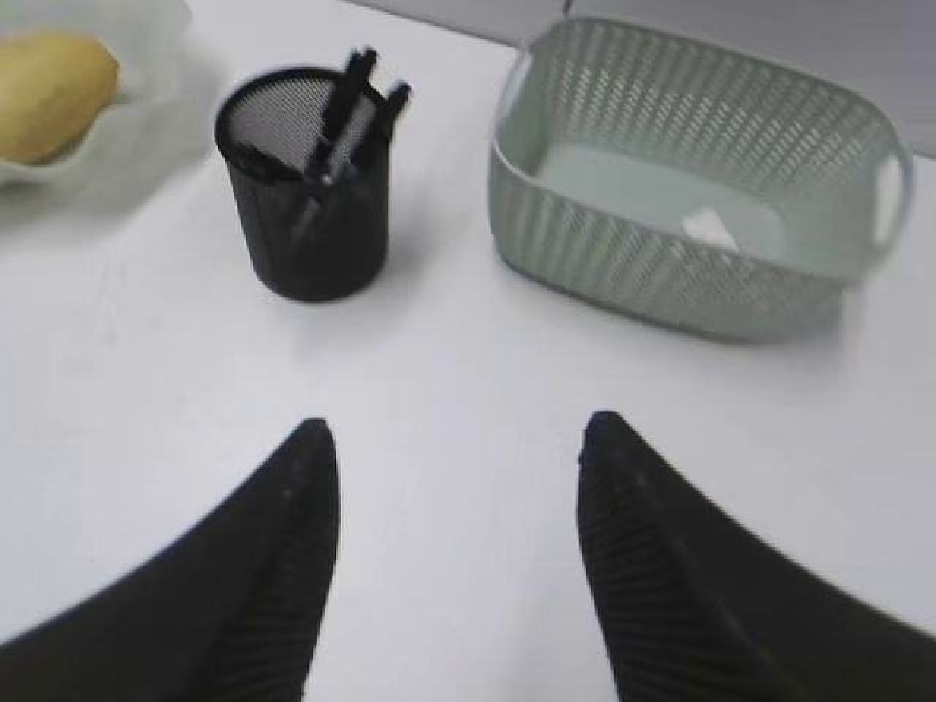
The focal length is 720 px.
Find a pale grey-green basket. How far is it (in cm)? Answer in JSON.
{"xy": [688, 280], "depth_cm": 34.1}
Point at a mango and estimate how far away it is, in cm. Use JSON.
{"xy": [51, 91], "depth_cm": 38.5}
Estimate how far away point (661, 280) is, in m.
0.35
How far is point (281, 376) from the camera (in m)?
0.36
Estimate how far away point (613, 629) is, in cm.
10.3
